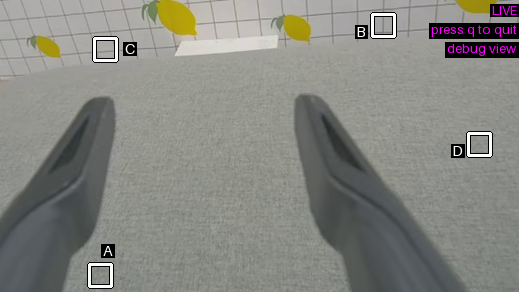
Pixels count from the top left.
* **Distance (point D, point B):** 69.6 centimetres
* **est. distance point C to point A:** 87.2 centimetres
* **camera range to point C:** 102.8 centimetres
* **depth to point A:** 25.9 centimetres
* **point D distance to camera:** 30.9 centimetres
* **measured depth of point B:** 95.0 centimetres
